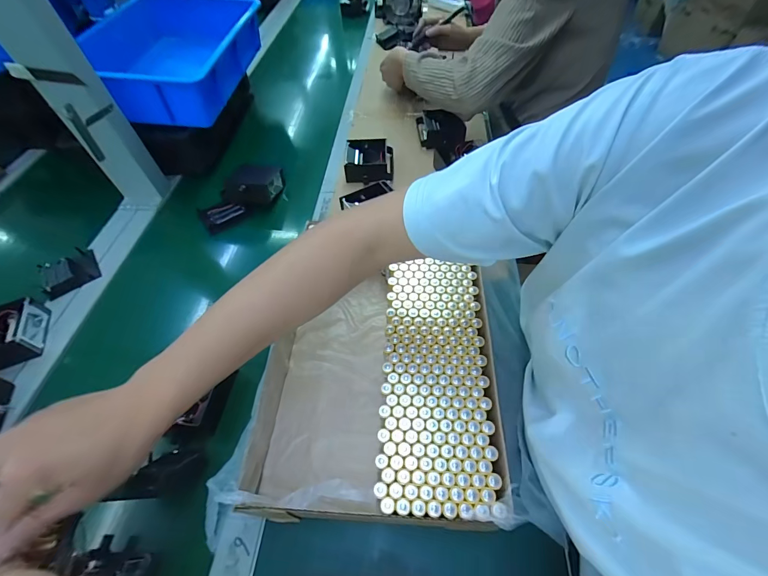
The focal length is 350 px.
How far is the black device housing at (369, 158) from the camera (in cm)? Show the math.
Endpoints: (344, 164), (394, 164)
Physical size: about 9.5 cm
Size in pixels = 394 - 344 = 50 px
Depth = focal length * physical size / size in pixels = 350 * 9.5 / 50 = 66.5 cm
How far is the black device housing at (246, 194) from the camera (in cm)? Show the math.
Endpoints: (198, 214), (283, 173)
Physical size: about 17.0 cm
Size in pixels = sqrt((283 - 198)^2 + (214 - 173)^2) = 94 px
Depth = focal length * physical size / size in pixels = 350 * 17.0 / 94 = 63.3 cm
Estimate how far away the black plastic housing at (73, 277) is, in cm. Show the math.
Endpoints: (41, 286), (96, 258)
Physical size: about 10.0 cm
Size in pixels = sqrt((96 - 41)^2 + (286 - 258)^2) = 62 px
Depth = focal length * physical size / size in pixels = 350 * 10.0 / 62 = 56.5 cm
